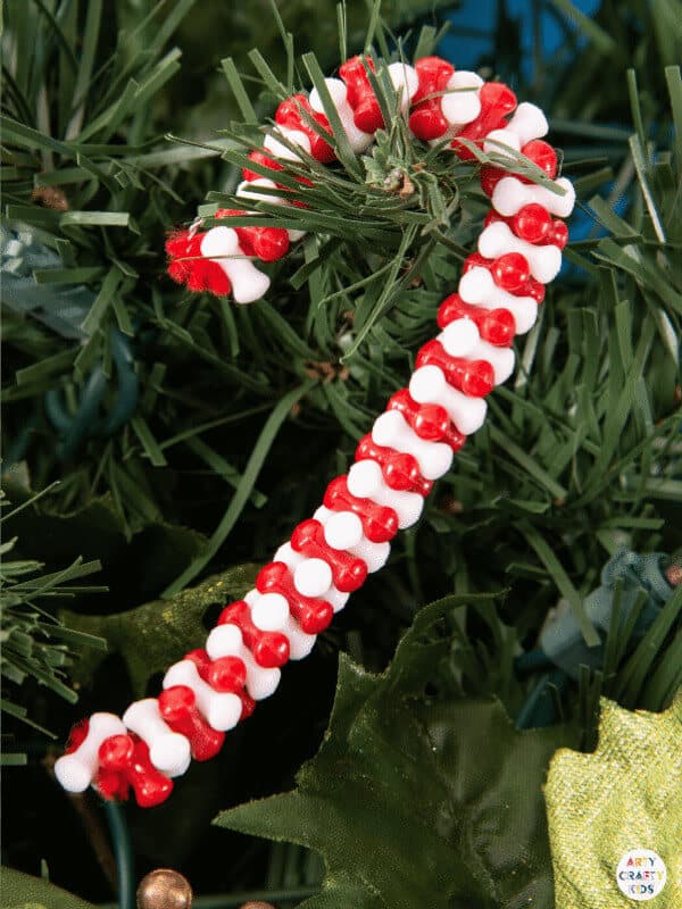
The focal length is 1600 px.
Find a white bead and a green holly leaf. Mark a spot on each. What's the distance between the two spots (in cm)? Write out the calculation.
White bead: at (412, 444), depth ≈ 19.9 cm
Green holly leaf: at (159, 627), depth ≈ 20.5 cm
Offset across the image ≈ 4.0 cm
Depth offset = 20.5 − 19.9 = 0.6 cm
Distance = √(offset across the image² + depth offset²) = √(4.0² + 0.6²) = 4.0 cm
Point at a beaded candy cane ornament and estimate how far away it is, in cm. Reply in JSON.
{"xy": [390, 438], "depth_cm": 19.8}
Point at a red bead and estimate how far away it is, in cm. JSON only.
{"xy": [430, 99], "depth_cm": 19.8}
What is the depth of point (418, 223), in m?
0.194
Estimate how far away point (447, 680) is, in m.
0.216
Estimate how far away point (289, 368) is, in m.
0.230
